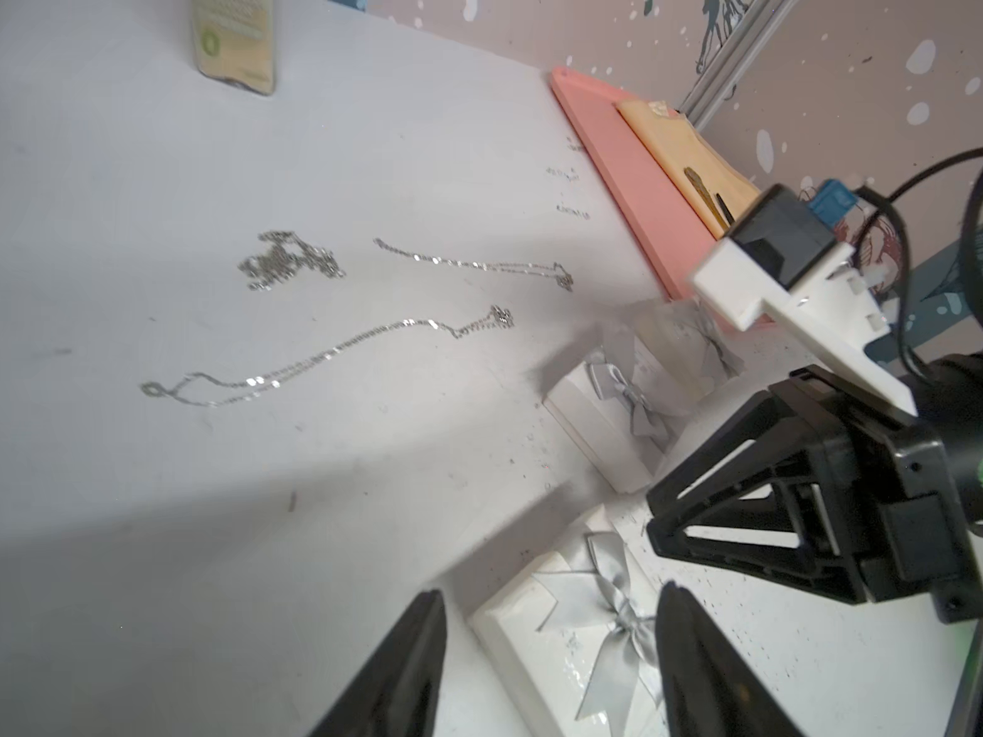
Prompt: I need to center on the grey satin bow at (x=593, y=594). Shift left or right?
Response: Right, I think.

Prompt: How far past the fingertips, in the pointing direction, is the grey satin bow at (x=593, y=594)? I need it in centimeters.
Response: Roughly 5.6 cm.

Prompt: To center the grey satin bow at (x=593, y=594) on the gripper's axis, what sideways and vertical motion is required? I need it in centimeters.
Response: Shift 1.8 cm to the right and 7.1 cm down.

